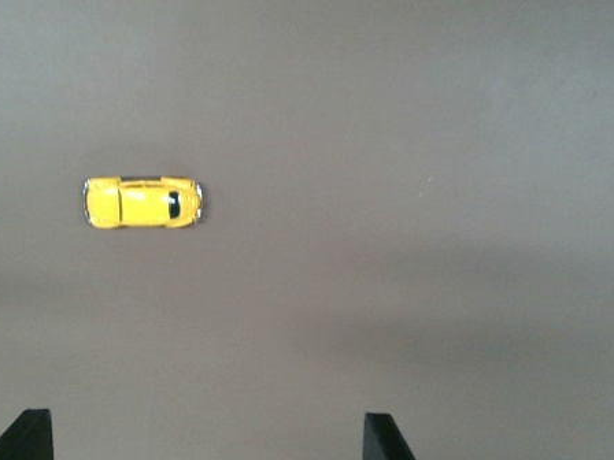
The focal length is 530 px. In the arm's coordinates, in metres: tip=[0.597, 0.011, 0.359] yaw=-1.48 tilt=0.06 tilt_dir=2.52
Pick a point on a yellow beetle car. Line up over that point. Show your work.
Yellow beetle car: pixel (114, 201)
Spot straight below the gripper: (246, 235)
Error right in the image ~ -0.117 m
Error up in the image ~ 0.037 m
Image right, in the arm's axes = (cos(yaw), sin(yaw)) = (cos(-1.48), sin(-1.48)) = (0.091, -0.996)
Image up, in the arm's axes = (-sin(yaw), cos(yaw)) = (0.996, 0.091)
Move = error right * image right + error up * image up = -0.117 * (0.091, -0.996) + 0.037 * (0.996, 0.091) = (0.026, 0.120) m
New position = tip + move = (0.597, 0.011) + (0.026, 0.120) = (0.623, 0.131) m
Length of the move = sqrt(0.026**2 + 0.120**2) = 0.123 m
Lined up to begin with (within 0.02 m)? 0.123 >= 0.02, so no
